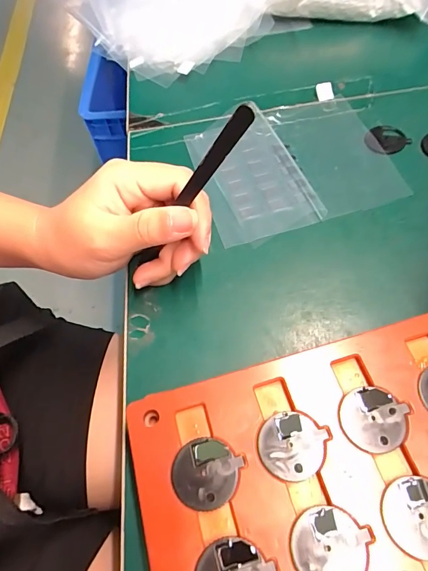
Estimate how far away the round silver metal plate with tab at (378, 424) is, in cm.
17.5
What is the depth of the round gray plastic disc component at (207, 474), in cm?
16.8
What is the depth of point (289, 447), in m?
0.169
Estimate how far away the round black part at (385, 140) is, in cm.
29.8
